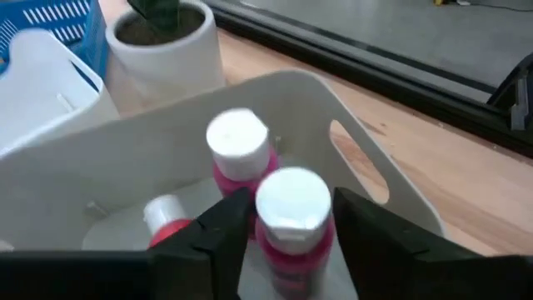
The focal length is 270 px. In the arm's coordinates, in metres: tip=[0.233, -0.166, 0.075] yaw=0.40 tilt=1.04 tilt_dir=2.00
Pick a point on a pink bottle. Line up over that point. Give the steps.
Pink bottle: pixel (291, 225)
Spot straight below the gripper: (292, 197)
Gap right in the image: about -0.002 m
Gap up in the image: about -0.018 m
Image right, in the arm's axes = (cos(yaw), sin(yaw)) = (cos(0.40), sin(0.40)) = (0.921, 0.389)
Image up, in the arm's axes = (-sin(yaw), cos(yaw)) = (-0.389, 0.921)
Move = gap right * image right + gap up * image up = -0.002 * (0.921, 0.389) + (-0.018) * (-0.389, 0.921) = (0.005, -0.017) m
Goal = tip + move = (0.233, -0.166) + (0.005, -0.017) = (0.238, -0.183) m
Distance to move = sqrt(0.005^2 + (-0.017)^2) = 0.018 m
Lined up before moving (within 0.02 m)? 0.018 < 0.02, so yes
